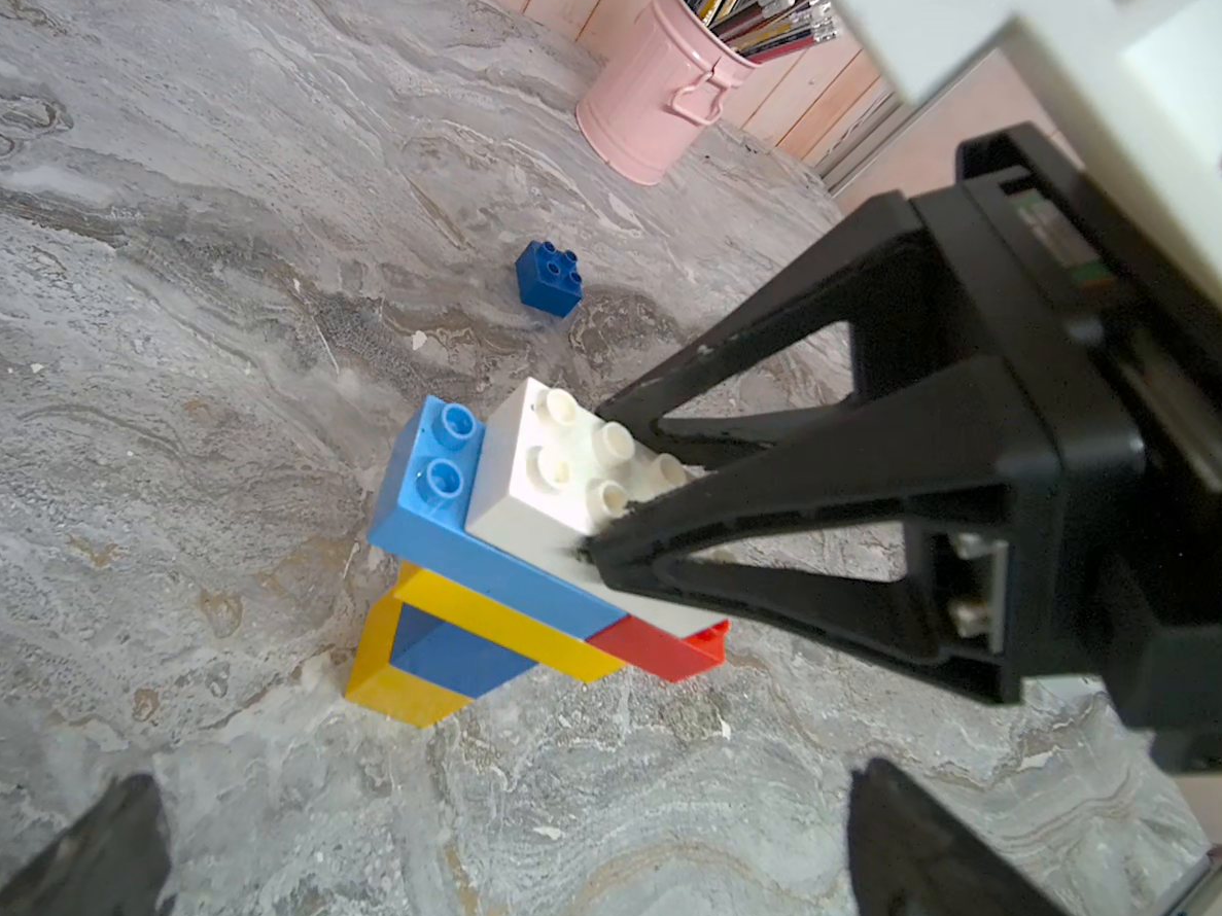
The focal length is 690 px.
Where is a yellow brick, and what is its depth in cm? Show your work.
Location: (426, 590)
Edge pixels: (400, 579), (609, 673)
Size in the image = √((609 - 400)² + (673 - 579)²) = 229 px
Real size ≈ 5.7 cm
Distance from the camera = focal length × real size / size in the image = 690 × 5.7 / 229 = 17.2 cm
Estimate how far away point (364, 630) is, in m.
0.240
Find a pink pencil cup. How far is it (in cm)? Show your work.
Location: (673, 71)
Edge pixels: (615, 53), (700, 130)
Size in the image = √((700 - 615)² + (130 - 53)²) = 115 px
Real size ≈ 8.1 cm
Distance from the camera = focal length × real size / size in the image = 690 × 8.1 / 115 = 48.6 cm
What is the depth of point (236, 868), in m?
0.194
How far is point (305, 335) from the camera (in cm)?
30.0
